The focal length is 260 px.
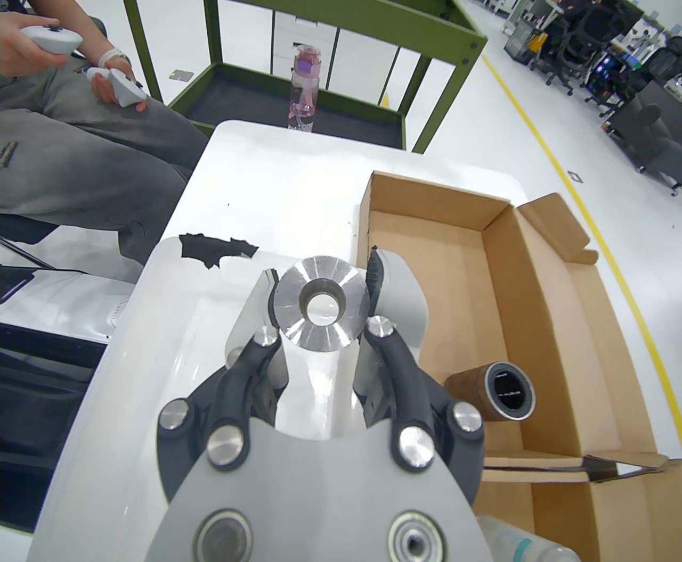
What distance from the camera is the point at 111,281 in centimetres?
53.8

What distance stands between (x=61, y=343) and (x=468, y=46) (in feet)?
3.064

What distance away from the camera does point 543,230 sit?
390mm

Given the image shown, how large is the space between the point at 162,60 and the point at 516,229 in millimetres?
2345

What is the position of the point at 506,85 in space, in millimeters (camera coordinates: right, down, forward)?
(1823, -1936, 2475)

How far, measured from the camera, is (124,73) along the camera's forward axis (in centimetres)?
46.3

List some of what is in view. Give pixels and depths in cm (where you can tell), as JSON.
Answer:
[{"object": "sleeve", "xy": [493, 391], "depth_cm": 22.2}, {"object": "clear plastic tray", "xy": [160, 341]}, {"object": "pink bottle", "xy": [304, 88], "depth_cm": 65.8}]

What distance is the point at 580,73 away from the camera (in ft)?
9.902

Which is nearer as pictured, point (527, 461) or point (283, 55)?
point (527, 461)

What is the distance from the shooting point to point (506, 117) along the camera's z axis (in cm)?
207.3

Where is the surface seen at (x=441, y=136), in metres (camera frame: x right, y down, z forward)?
(0.754, -0.936, 1.720)

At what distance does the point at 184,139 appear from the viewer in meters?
0.536

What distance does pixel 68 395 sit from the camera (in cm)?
47.8

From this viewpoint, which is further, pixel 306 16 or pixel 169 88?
pixel 169 88

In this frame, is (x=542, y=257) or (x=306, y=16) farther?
(x=306, y=16)

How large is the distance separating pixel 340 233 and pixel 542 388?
30.8cm

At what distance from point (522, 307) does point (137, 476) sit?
447mm

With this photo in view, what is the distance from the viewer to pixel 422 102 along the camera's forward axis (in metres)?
1.939
